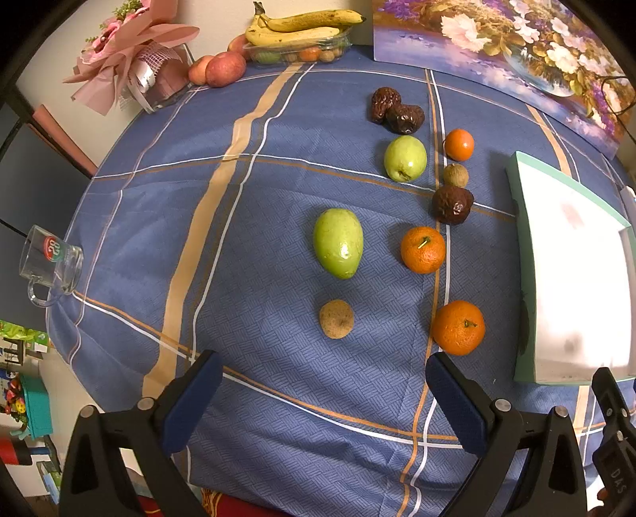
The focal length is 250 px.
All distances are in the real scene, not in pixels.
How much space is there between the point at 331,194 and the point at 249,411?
0.195 meters

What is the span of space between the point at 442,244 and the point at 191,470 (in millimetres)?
290

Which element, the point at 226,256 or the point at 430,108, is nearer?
the point at 226,256

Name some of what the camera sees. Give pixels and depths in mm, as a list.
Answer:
- tray (521, 278): 163 mm
- small brown fruit (336, 319): 163 mm
- tablecloth (238, 223): 214 mm

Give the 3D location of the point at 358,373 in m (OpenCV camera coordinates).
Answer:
(0.027, 0.067, 0.165)

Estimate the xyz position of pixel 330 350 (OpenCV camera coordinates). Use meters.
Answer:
(0.006, 0.052, 0.172)

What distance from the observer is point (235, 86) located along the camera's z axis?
0.304 metres

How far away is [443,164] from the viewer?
207mm

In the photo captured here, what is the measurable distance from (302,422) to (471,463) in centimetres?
14.6

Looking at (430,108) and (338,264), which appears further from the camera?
(430,108)

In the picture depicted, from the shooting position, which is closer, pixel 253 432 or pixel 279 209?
pixel 253 432

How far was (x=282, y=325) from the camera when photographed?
18.2 centimetres

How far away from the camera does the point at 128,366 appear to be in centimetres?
18.6

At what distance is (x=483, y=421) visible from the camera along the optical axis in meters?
0.056

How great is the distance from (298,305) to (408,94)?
0.304 m

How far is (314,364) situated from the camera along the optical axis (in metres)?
0.171

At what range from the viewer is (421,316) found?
0.563 ft

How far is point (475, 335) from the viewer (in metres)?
0.136
